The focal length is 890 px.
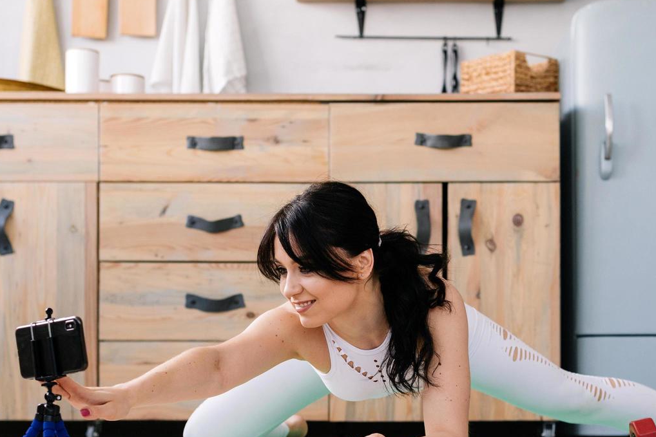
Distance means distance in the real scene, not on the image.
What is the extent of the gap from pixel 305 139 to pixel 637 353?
1.25m

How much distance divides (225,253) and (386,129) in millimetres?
642

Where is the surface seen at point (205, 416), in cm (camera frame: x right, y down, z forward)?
(-27, 44, 199)

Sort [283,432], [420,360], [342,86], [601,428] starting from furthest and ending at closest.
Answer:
[342,86]
[601,428]
[283,432]
[420,360]

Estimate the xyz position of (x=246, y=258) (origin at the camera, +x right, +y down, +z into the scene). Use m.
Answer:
(-0.26, 0.13, 2.81)

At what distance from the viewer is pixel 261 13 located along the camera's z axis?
347 centimetres

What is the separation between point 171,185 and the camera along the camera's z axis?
284 centimetres

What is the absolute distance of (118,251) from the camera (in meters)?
2.82

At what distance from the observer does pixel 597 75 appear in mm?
2885

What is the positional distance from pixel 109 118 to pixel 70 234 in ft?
1.27

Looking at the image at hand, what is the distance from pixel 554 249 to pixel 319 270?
1510 mm

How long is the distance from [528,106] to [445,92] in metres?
0.48

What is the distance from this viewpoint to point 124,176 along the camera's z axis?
2842mm

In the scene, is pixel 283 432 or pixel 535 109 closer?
pixel 283 432

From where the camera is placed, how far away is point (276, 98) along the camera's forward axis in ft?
9.35

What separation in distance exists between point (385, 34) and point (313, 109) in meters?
0.75

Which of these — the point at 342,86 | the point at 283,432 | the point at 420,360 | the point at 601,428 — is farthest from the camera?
the point at 342,86

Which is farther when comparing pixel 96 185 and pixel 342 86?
pixel 342 86

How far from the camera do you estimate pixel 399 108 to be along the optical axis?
2.85 m

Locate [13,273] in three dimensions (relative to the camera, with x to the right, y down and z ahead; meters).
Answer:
(-1.00, 0.17, 2.84)

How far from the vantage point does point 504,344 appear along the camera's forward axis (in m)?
1.89

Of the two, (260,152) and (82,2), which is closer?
(260,152)

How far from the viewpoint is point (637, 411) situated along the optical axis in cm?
198
